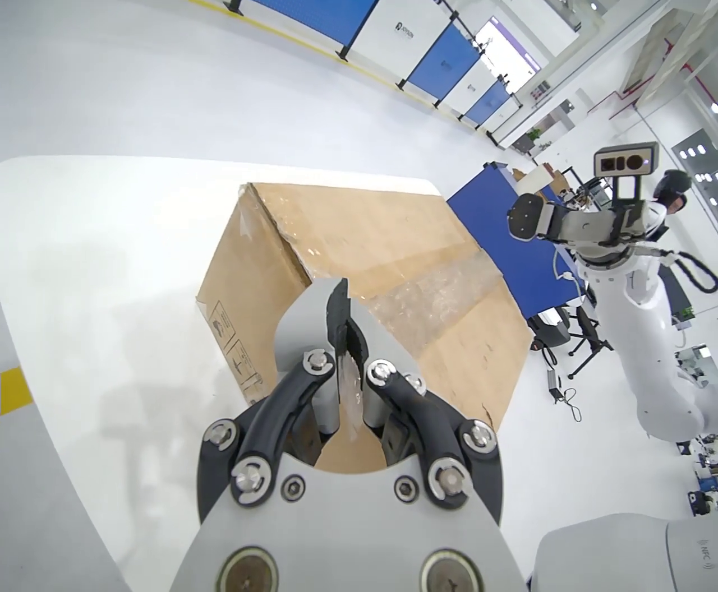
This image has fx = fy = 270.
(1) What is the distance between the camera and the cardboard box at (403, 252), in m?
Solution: about 0.24 m
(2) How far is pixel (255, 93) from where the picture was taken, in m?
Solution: about 1.69 m
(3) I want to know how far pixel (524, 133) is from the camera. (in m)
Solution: about 6.15 m
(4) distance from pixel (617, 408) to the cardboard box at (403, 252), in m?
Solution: about 4.49 m
